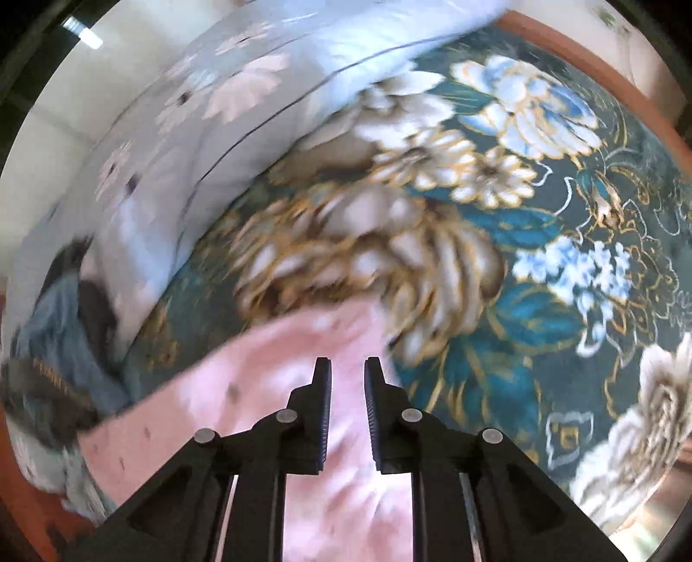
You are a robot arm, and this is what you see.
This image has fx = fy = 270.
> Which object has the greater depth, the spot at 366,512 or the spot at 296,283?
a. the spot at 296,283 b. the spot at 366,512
a
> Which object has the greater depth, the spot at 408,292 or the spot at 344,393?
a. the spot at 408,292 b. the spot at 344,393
a
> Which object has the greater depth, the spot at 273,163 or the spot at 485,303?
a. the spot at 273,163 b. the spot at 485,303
a
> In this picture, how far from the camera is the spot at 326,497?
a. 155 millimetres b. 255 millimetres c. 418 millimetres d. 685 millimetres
a
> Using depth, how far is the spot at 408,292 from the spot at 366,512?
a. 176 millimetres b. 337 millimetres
a
